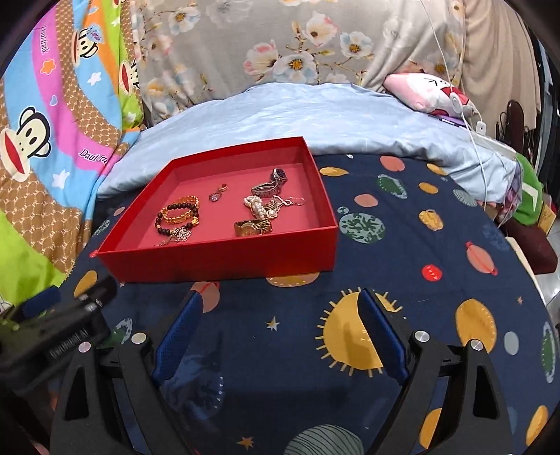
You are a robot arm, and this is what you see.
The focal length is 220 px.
The depth of point x=291, y=154 is 35 centimetres.
Of the pair point x=449, y=241 and point x=232, y=124, the one farther out is point x=232, y=124.
From the look of it, point x=264, y=246 is 16 centimetres from the camera.
Point x=433, y=268 appears at a camera distance of 17 centimetres.
Looking through the camera, point x=153, y=129 is about 72 centimetres away.
The z-distance from the camera to point x=260, y=280 is 19 centimetres.
